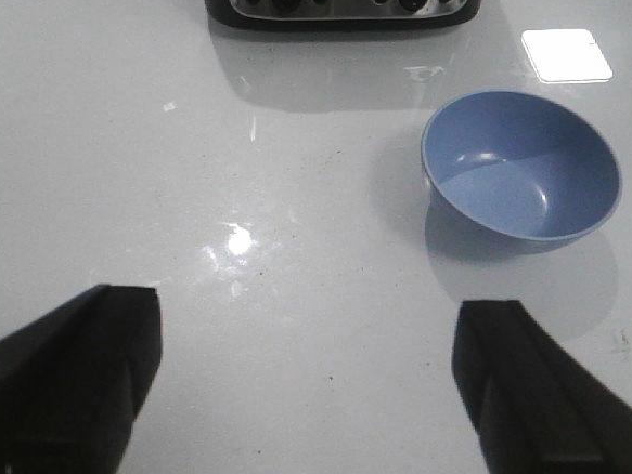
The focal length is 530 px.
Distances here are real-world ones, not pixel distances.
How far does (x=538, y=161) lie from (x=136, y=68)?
0.359 metres

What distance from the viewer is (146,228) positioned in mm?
392

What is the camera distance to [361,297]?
37.0cm

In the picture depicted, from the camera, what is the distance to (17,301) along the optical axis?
36.0 cm

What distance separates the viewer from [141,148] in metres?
0.432

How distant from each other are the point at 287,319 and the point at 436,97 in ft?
0.825

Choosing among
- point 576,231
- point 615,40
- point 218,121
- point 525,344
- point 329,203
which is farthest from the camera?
point 615,40

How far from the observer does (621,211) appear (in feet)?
1.363

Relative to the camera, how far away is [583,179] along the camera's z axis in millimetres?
386

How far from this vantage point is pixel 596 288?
14.89 inches

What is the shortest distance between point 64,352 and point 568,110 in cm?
39.7

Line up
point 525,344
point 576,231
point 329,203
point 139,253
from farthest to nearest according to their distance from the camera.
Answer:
point 329,203 → point 139,253 → point 576,231 → point 525,344

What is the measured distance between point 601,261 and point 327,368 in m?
0.215

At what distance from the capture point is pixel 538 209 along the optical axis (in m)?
0.406

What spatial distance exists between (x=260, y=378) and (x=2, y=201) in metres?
0.239

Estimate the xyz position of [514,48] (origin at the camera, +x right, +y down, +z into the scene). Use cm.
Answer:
(19.5, -18.6, 51.6)

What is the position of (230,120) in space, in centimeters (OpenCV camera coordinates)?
(-7.4, -10.0, 45.2)

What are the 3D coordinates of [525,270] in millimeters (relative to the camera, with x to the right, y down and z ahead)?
(150, 24, 385)

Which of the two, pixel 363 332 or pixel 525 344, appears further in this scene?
pixel 363 332

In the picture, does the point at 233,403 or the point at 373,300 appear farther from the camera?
the point at 373,300

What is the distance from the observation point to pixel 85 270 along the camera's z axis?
0.373 meters

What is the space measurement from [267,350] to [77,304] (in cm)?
25.7

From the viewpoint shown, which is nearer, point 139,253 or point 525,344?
point 525,344
